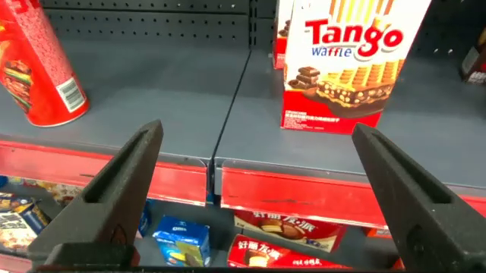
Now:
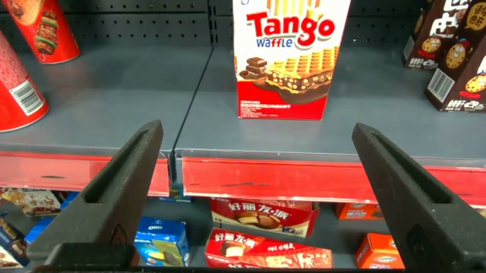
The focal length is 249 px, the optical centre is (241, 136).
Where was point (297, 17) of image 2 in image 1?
[361, 26]
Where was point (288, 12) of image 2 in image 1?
[353, 20]
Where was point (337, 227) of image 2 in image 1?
[365, 245]
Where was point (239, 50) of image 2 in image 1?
[291, 58]
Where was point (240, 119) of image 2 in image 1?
[282, 130]
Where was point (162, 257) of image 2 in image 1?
[183, 258]
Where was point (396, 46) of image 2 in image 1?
[450, 57]
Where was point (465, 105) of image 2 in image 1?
out of view
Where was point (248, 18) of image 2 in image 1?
[306, 24]
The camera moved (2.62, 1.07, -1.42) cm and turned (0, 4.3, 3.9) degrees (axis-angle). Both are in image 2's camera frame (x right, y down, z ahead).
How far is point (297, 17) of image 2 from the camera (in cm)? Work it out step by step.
In image 1: (361, 26)
Lens distortion: small
With the camera's turn undone = (361, 26) rotated by (0, -4.3, -3.9) degrees = (331, 22)
Parallax in x = 331 − 297 = 34 px
Pixels from centre = 331 − 241 = 90 px
Depth = (focal length × move right − pixels from centre × move ahead) ÷ parallax = (249 × 2.62 − 90 × (-1.42)) ÷ 34 = (652.38 − (-127.8)) ÷ 34 = 780.18 ÷ 34 = 22.9 cm
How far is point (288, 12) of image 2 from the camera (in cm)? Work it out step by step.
In image 1: (353, 20)
Lens distortion: small
With the camera's turn undone = (353, 20) rotated by (0, -4.3, -3.9) degrees = (323, 17)
Parallax in x = 323 − 288 = 35 px
Pixels from centre = 323 − 241 = 82 px
Depth = (focal length × move right − pixels from centre × move ahead) ÷ parallax = (249 × 2.62 − 82 × (-1.42)) ÷ 35 = (652.38 − (-116.44)) ÷ 35 = 768.82 ÷ 35 = 22.0 cm
